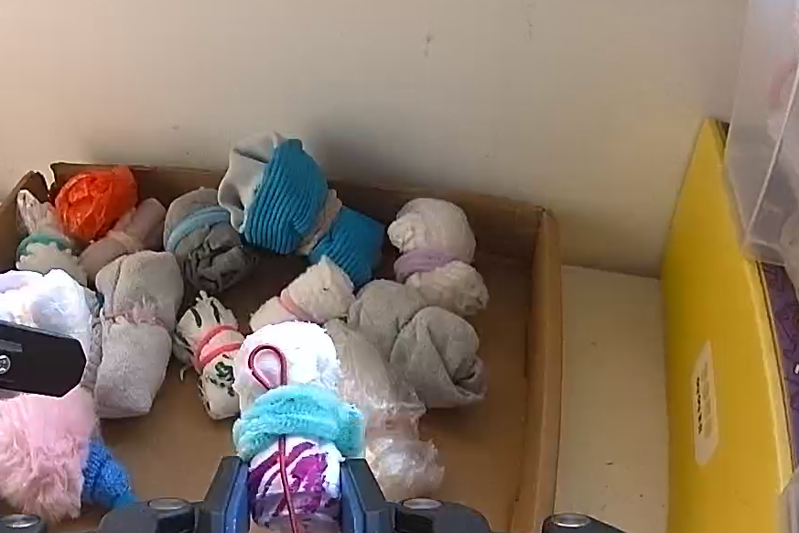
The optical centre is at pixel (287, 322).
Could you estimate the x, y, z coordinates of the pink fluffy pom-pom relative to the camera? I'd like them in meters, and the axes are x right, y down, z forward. (-0.110, 0.046, 0.255)
